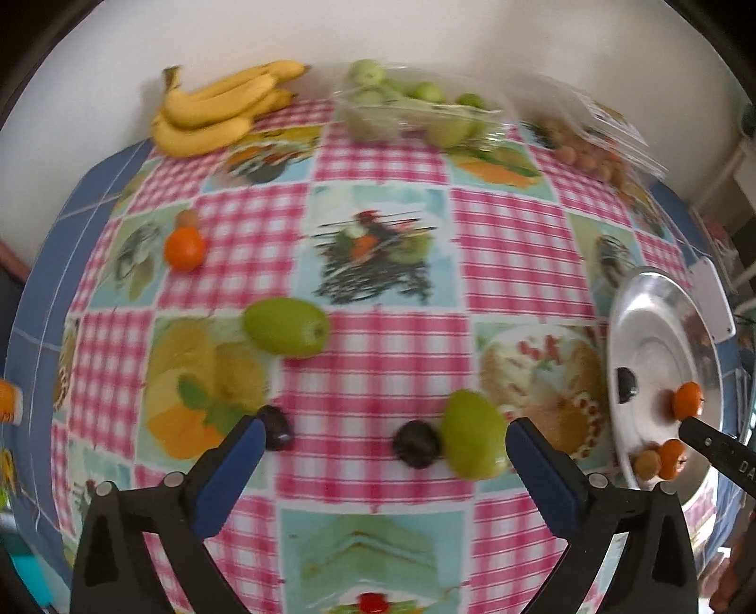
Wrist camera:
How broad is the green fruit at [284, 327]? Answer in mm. 33
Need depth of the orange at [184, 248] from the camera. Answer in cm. 17.6
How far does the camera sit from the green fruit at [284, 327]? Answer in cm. 15.3
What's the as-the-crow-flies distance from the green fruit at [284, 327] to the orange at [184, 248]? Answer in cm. 11.5
